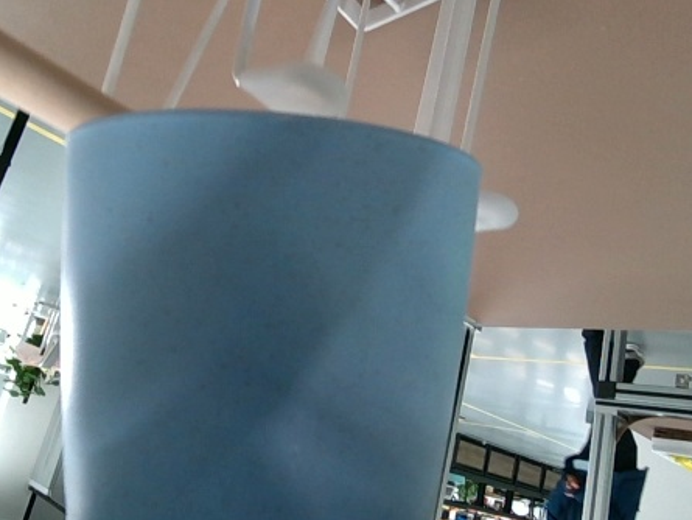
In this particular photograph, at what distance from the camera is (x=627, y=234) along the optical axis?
0.534 meters

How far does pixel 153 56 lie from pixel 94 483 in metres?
0.381

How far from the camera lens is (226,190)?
8.2 cm

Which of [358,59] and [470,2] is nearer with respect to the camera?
[470,2]

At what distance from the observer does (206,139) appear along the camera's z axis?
0.081 m

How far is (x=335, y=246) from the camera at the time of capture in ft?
0.279

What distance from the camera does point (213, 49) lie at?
15.57 inches

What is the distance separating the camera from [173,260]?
0.084 m

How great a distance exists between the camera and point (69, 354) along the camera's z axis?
0.310 ft

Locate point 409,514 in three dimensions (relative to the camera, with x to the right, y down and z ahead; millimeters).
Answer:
(11, 43, 100)

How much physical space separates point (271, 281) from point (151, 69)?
39.7 cm

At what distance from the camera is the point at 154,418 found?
0.086m

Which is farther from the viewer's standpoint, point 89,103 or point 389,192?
point 89,103

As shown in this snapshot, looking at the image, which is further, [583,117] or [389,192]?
[583,117]

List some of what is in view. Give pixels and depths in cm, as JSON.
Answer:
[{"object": "light-blue cup", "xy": [266, 383], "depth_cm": 8.6}]

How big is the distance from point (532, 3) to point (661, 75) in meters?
0.089

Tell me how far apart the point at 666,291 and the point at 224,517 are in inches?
25.66

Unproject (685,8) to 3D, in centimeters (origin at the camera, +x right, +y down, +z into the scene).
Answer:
(15.7, -11.7, 29.5)
